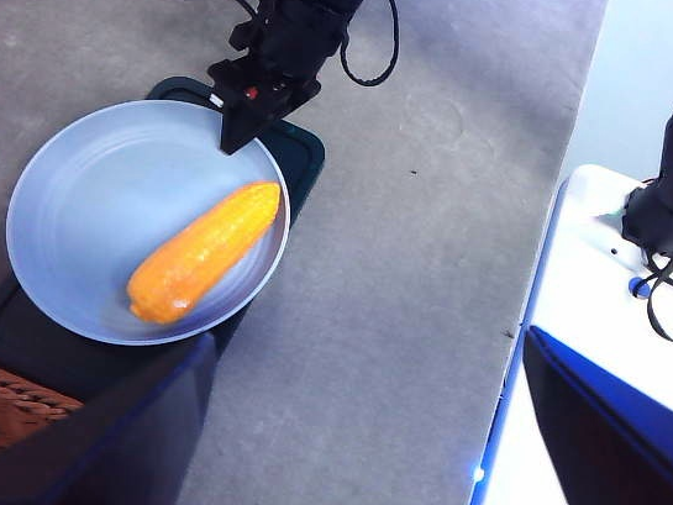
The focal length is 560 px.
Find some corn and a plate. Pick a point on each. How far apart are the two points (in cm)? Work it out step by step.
Corn: at (203, 252), depth ~ 40.2 cm
Plate: at (91, 185), depth ~ 45.1 cm
Gap in the image plane ~ 11.5 cm
Depth gap = 45.1 - 40.2 = 4.9 cm
Total distance = sqrt(gap in the image plane**2 + depth gap**2) = sqrt(11.5**2 + 4.9**2) = 12.5 cm
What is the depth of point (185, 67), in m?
0.527
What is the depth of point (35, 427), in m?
0.340
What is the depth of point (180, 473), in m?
0.106
